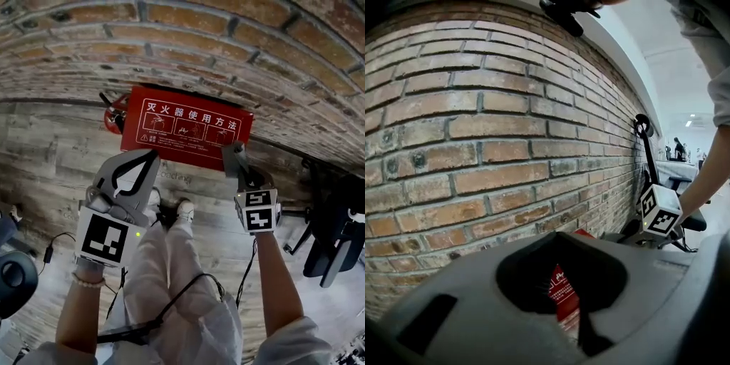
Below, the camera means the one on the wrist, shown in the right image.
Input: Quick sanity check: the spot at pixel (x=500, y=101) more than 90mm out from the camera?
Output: yep
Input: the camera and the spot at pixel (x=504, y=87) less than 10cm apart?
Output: nope
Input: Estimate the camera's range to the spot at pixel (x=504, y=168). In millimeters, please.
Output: 243mm
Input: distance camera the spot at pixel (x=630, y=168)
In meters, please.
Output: 0.678m
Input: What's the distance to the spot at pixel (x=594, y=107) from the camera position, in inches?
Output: 14.8in
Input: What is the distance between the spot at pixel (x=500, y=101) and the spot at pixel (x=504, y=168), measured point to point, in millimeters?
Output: 161mm
